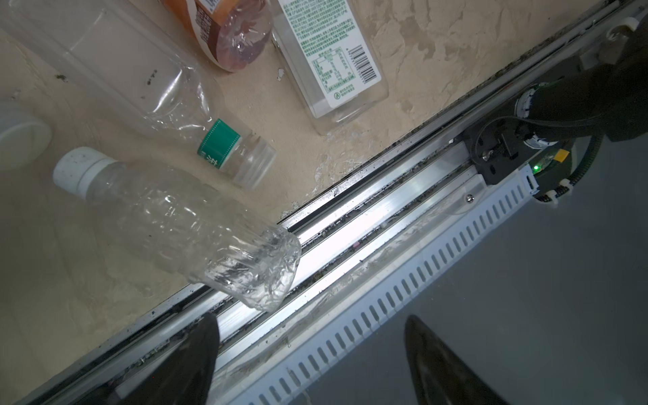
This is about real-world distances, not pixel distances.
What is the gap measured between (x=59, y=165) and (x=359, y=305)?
9.95 inches

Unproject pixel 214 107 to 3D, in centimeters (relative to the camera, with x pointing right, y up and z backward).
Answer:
(-6.8, 5.8, -15.9)

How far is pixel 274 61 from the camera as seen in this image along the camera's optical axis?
21.0 cm

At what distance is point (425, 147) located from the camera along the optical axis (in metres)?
0.253

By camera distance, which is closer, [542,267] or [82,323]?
[82,323]

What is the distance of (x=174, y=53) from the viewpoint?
142mm

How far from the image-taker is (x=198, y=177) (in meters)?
0.198

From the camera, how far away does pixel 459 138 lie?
26.3 cm

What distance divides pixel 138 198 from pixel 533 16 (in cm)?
45.7

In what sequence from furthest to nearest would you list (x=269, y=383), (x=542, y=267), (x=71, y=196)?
(x=542, y=267), (x=269, y=383), (x=71, y=196)

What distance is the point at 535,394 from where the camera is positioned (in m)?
0.288

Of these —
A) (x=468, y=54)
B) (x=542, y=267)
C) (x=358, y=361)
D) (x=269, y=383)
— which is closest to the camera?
(x=269, y=383)

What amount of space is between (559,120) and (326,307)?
287 mm

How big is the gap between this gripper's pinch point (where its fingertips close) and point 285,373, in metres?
0.164

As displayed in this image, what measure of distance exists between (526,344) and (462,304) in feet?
0.372

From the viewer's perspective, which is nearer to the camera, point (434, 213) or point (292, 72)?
point (292, 72)

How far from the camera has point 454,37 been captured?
25.4 centimetres

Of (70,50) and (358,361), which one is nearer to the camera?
(70,50)

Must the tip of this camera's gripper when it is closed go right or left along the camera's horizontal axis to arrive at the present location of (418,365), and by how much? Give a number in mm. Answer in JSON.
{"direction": "right", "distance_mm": 41}

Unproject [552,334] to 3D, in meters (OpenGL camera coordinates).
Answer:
(0.314, -0.168, -0.294)

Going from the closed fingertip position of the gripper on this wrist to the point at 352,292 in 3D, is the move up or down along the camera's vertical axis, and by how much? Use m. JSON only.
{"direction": "down", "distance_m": 0.041}

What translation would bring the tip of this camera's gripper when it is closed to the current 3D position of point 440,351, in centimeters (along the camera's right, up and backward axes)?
(4.2, 0.5, 2.2)

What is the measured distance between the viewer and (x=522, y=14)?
10.86 inches

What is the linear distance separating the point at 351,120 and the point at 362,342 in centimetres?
21.4

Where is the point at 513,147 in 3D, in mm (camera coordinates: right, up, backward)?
(232, 51, -259)

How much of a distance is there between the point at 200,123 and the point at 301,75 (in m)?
0.089

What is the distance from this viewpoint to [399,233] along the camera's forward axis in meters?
0.244
